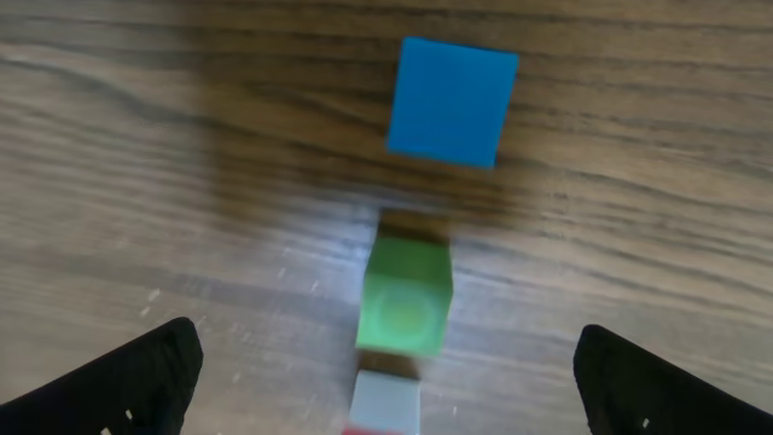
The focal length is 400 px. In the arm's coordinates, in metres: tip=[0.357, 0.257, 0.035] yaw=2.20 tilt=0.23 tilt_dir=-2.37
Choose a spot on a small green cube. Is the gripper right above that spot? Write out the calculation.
Small green cube: pixel (407, 296)
Where the gripper would land: (394, 302)
Gap right in the image ≈ 0.003 m
Gap up in the image ≈ 0.003 m
Image right, in the arm's axes = (cos(yaw), sin(yaw)) = (cos(2.20), sin(2.20)) = (-0.589, 0.808)
Image up, in the arm's axes = (-sin(yaw), cos(yaw)) = (-0.808, -0.589)
Move = gap right × image right + gap up × image up = 0.003 × (-0.589, 0.808) + 0.003 × (-0.808, -0.589) = (-0.004, 0.001) m
New position = tip + move = (0.357, 0.257) + (-0.004, 0.001) = (0.353, 0.258) m
Distance to move = √((-0.004)² + 0.001²) = 0.004 m
Lined up (within 0.02 m)? 0.004 < 0.02, so yes
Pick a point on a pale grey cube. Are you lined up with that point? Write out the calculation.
Pale grey cube: pixel (387, 402)
Where the gripper would land: (394, 302)
Gap right in the image ≈ -0.006 m
Gap up in the image ≈ -0.054 m
Image right, in the arm's axes = (cos(yaw), sin(yaw)) = (cos(2.20), sin(2.20)) = (-0.589, 0.808)
Image up, in the arm's axes = (-sin(yaw), cos(yaw)) = (-0.808, -0.589)
Move = gap right × image right + gap up × image up = -0.006 × (-0.589, 0.808) + (-0.054) × (-0.808, -0.589) = (0.047, 0.027) m
New position = tip + move = (0.357, 0.257) + (0.047, 0.027) = (0.404, 0.284) m
Distance to move = √(0.047² + 0.027²) = 0.054 m
Lined up (within 0.02 m)? 0.054 ≥ 0.02, so no
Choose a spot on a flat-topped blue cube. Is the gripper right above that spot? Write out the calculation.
Flat-topped blue cube: pixel (453, 99)
Where the gripper would land: (394, 302)
Gap right in the image ≈ 0.015 m
Gap up in the image ≈ 0.056 m
Image right, in the arm's axes = (cos(yaw), sin(yaw)) = (cos(2.20), sin(2.20)) = (-0.589, 0.808)
Image up, in the arm's axes = (-sin(yaw), cos(yaw)) = (-0.808, -0.589)
Move = gap right × image right + gap up × image up = 0.015 × (-0.589, 0.808) + 0.056 × (-0.808, -0.589) = (-0.054, -0.021) m
New position = tip + move = (0.357, 0.257) + (-0.054, -0.021) = (0.303, 0.236) m
Distance to move = √((-0.054)² + (-0.021)²) = 0.058 m
Lined up (within 0.02 m)? 0.058 ≥ 0.02, so no
